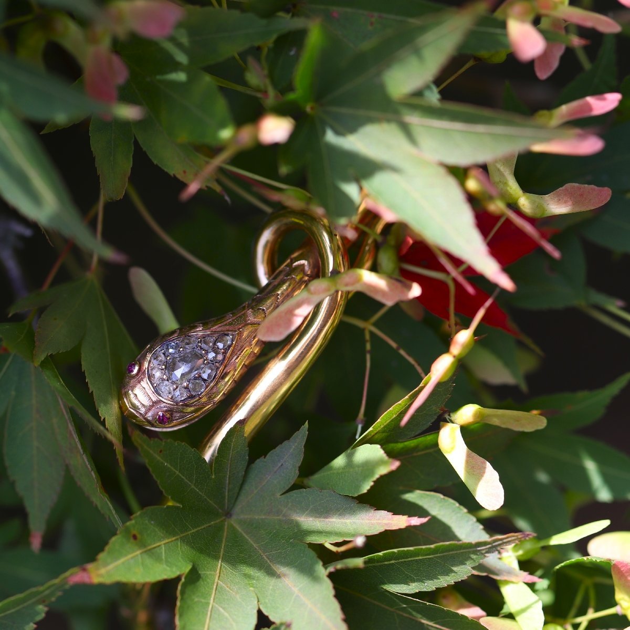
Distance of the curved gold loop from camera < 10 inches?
Yes
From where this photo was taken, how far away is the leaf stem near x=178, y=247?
Seen from the camera, the leaf stem near x=178, y=247 lies at a depth of 6.6 inches.
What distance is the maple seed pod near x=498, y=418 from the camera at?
Relative to the camera, the maple seed pod near x=498, y=418 sits at a depth of 5.6 inches.
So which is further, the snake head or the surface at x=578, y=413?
Comparing how far the snake head and the surface at x=578, y=413 are from the camera, the farther is the surface at x=578, y=413.
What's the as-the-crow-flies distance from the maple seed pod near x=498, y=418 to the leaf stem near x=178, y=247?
Going straight from the maple seed pod near x=498, y=418 to the leaf stem near x=178, y=247 covers 2.5 inches.
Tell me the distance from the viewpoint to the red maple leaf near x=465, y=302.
Looking through the camera, the red maple leaf near x=465, y=302 is about 6.0 inches away.
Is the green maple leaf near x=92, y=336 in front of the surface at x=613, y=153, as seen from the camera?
Yes
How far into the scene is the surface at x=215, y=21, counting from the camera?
From where the picture was taken, the surface at x=215, y=21 is about 5.2 inches away.
